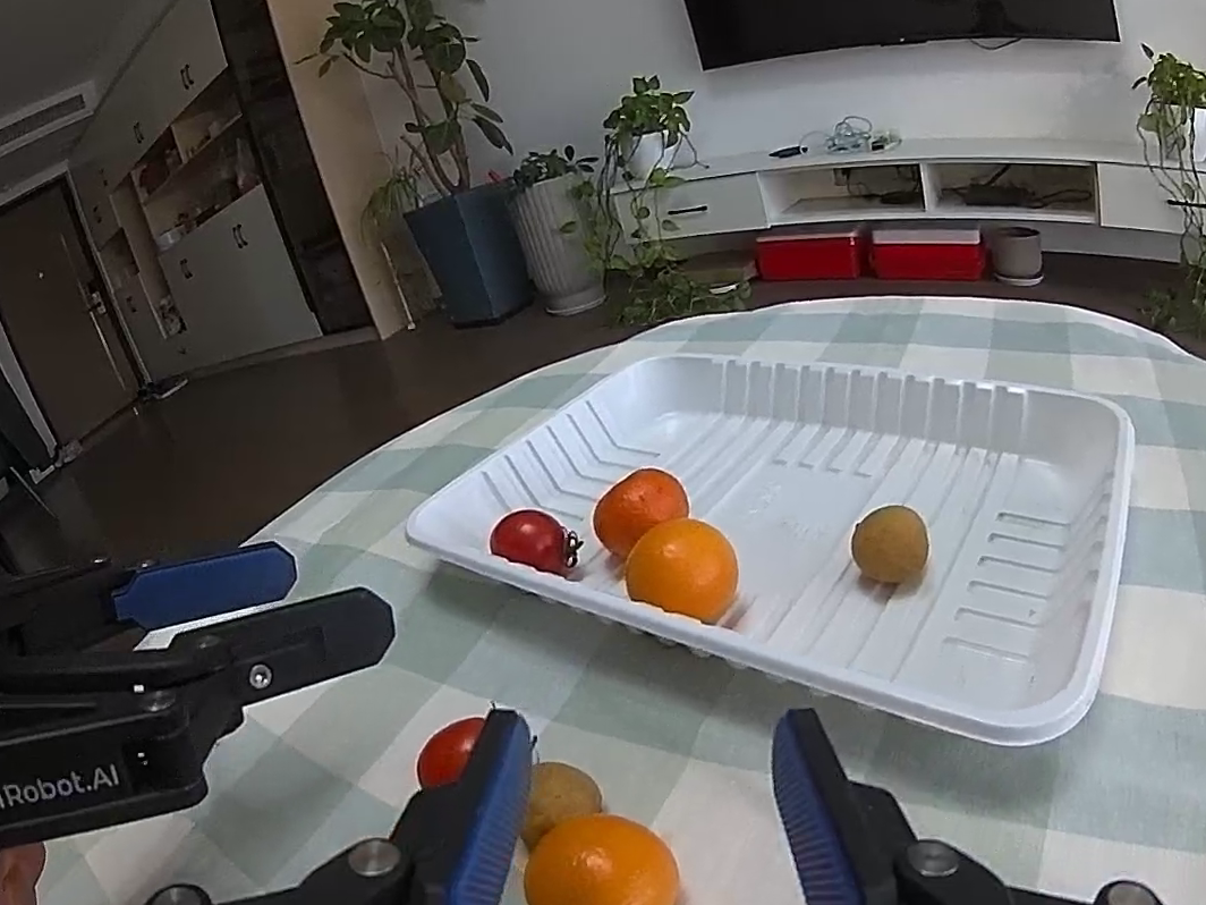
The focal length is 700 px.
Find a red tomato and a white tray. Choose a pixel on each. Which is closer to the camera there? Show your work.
Red tomato: pixel (529, 539), depth ≈ 27.5 cm
White tray: pixel (781, 453), depth ≈ 33.9 cm
Comparison: 27.5 < 33.9
Closer: red tomato
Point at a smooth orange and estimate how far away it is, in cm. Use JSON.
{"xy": [599, 882], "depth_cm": 14.7}
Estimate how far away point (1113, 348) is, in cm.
35.1
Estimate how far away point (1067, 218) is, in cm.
149.1
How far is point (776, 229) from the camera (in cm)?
206.9
